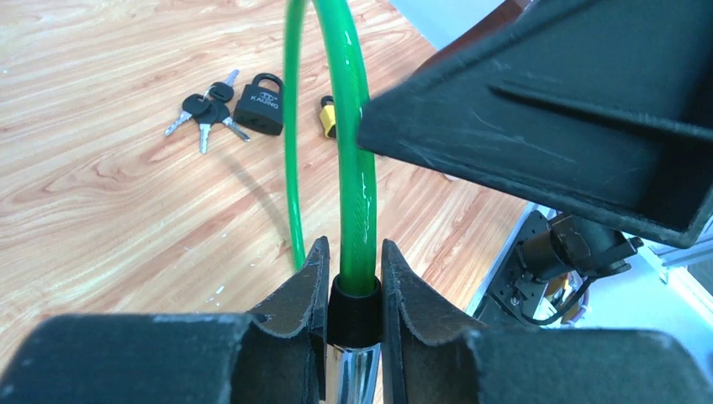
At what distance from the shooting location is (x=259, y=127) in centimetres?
42.4

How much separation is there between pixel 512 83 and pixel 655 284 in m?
0.780

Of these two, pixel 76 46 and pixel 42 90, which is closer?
pixel 42 90

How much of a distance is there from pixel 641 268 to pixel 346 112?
767 mm

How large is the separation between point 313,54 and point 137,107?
0.838 ft

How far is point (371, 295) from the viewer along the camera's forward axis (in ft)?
0.401

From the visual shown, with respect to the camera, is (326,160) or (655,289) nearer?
(326,160)

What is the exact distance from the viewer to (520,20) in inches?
3.08

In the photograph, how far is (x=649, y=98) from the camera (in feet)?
0.265

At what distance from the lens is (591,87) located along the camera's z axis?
3.22 inches

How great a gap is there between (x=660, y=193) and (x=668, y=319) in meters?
0.740

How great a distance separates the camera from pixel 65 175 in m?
0.320

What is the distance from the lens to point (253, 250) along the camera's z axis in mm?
365

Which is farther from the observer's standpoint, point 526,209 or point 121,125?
point 526,209

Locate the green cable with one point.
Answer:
(356, 168)

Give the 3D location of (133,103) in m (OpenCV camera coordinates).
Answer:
(-0.242, -0.107, 0.379)

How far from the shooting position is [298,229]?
371 mm

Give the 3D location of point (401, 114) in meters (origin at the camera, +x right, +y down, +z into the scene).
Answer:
(0.009, -0.022, 0.089)
